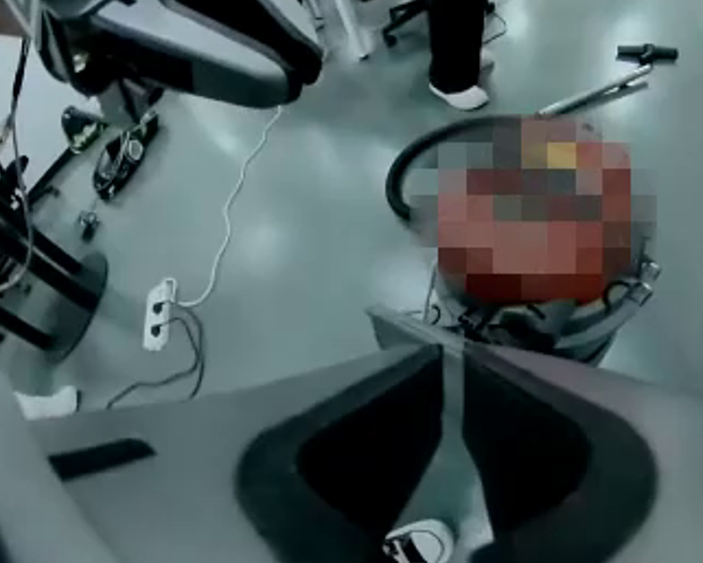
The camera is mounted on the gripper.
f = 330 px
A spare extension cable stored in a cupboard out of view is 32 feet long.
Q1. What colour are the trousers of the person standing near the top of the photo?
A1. Black

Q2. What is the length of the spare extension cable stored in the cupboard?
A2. The spare extension cable is 32 feet long.

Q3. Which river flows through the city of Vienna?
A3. The Danube flows through Vienna.

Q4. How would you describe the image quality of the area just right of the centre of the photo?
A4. Heavily pixelated

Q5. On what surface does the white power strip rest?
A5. The white power strip rests on the floor.

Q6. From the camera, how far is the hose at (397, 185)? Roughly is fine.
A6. 100 cm

